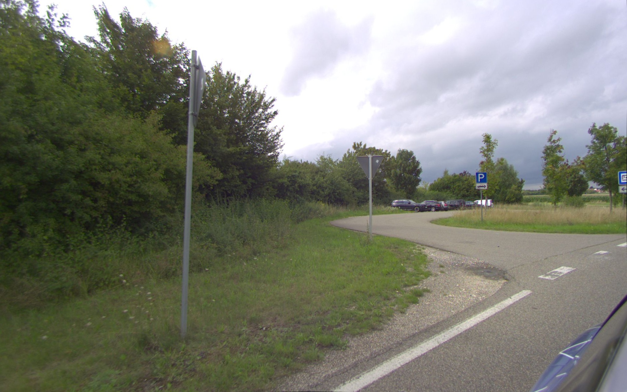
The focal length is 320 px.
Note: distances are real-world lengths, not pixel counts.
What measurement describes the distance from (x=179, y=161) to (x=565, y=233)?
48.1 feet

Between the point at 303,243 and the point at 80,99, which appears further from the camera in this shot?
the point at 303,243

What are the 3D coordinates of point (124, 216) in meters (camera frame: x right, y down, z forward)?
(-4.85, 0.61, 8.53)

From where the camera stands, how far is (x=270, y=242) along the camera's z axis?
9988 millimetres

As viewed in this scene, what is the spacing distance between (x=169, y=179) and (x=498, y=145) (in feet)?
67.9

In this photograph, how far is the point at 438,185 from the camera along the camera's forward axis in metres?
72.2

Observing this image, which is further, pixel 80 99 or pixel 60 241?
pixel 80 99

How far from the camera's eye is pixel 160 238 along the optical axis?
796 cm

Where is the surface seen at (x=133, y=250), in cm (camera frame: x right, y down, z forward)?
(-356, 112, 656)

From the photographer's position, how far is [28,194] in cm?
600

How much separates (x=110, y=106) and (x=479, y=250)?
10.8 meters

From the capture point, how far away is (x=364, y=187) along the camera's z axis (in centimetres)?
4506

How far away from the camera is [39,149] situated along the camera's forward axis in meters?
5.86

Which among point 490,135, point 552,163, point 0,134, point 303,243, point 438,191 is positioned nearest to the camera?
point 0,134

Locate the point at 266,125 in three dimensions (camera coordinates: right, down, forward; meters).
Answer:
(-2.36, -3.53, 17.77)

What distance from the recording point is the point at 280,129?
56.7 ft

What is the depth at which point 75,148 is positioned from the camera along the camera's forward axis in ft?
20.1

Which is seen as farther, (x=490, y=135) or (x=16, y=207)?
(x=490, y=135)

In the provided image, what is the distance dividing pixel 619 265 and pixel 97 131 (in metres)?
10.9

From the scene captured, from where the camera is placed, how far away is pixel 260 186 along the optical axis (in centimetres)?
1914

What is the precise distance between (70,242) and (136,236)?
1.54 meters

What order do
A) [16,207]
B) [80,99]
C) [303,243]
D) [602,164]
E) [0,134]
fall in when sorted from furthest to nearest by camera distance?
1. [602,164]
2. [303,243]
3. [80,99]
4. [16,207]
5. [0,134]

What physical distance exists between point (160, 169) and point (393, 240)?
7.12 meters
